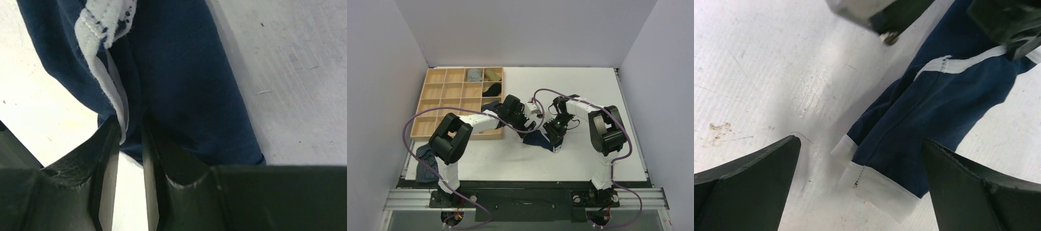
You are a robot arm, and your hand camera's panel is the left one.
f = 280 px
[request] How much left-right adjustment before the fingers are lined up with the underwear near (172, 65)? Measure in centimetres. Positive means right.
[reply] +1.8
